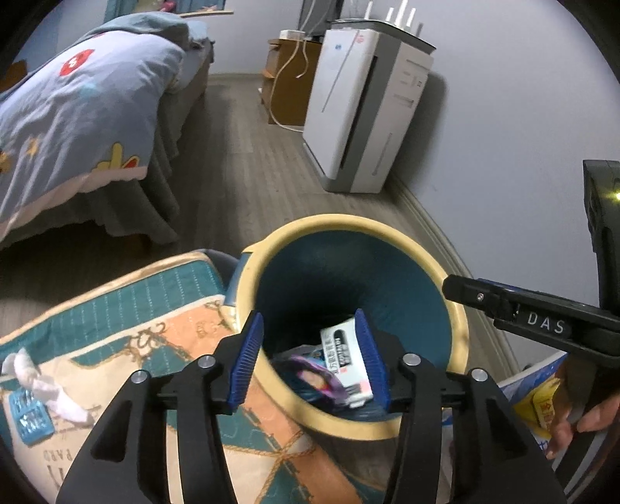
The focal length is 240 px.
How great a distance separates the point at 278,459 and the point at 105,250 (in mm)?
649

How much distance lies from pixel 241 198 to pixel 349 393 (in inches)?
23.90

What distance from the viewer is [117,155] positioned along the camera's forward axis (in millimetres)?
223

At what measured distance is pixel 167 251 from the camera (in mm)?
520

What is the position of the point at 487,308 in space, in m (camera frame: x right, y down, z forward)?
(0.111, 0.032, 0.116)

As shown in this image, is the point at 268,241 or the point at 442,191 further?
the point at 442,191

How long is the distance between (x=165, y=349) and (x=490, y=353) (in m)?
0.731

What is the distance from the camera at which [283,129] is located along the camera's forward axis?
3.680ft

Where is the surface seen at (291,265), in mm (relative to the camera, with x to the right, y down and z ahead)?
(-23, 11, 289)

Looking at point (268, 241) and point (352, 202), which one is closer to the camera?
point (268, 241)

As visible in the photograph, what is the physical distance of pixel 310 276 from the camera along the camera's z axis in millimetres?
332

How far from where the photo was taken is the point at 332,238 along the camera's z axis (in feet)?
1.008

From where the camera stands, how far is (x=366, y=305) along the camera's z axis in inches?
15.52

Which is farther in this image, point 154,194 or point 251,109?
point 251,109

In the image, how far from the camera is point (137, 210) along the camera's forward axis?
1.228 ft

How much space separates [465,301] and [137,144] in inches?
15.95

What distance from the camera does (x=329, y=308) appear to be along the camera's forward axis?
404 mm
